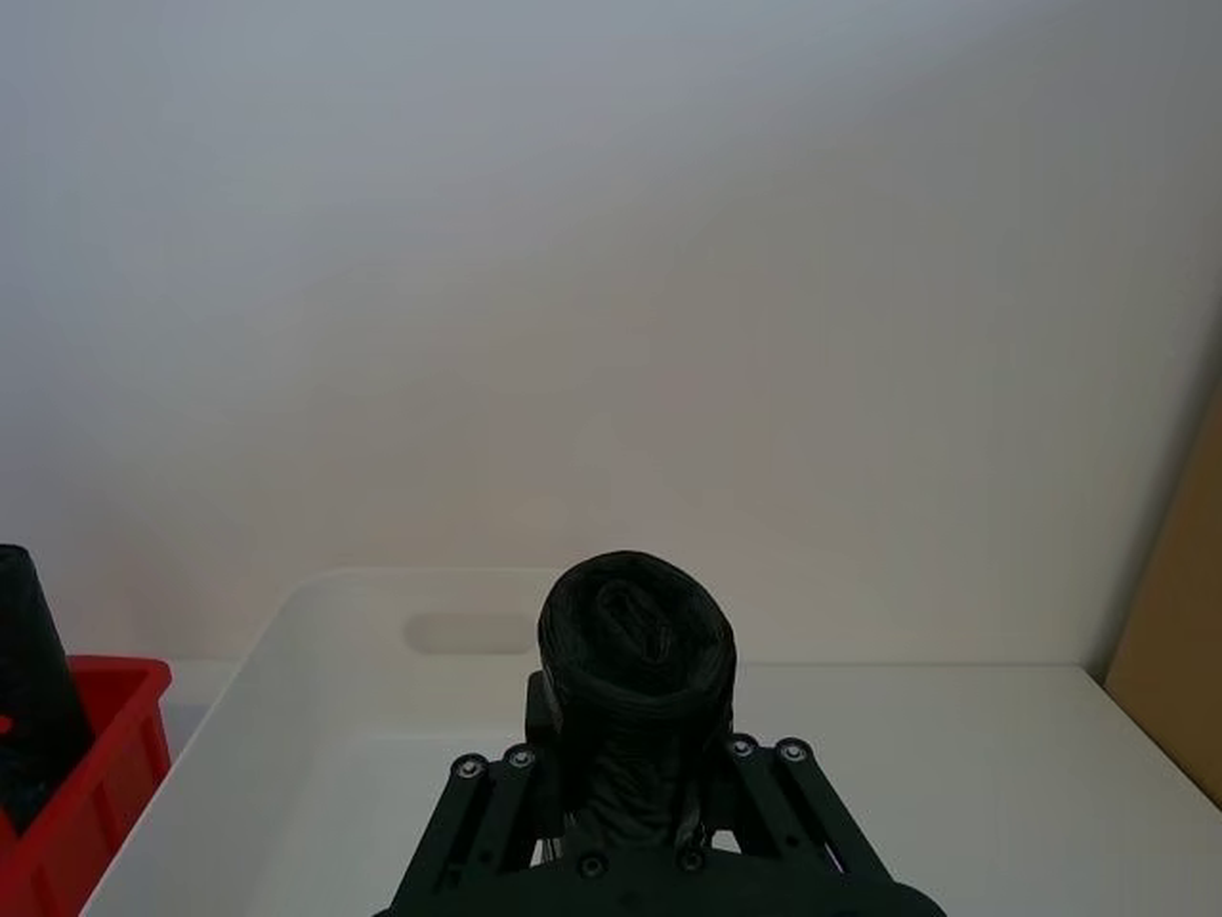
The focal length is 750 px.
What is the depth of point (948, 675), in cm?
52.9
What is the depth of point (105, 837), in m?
0.368
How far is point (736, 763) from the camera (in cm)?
14.3
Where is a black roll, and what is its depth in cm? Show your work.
Location: (634, 639)
Edge pixels: (554, 713), (731, 684)
Apparent size = √((731 − 554)² + (713 − 684)²) = 179 px
Actual size ≈ 3.4 cm
Distance from the camera = focal length × actual size ÷ apparent size = 750 × 3.4 ÷ 179 = 14.2 cm
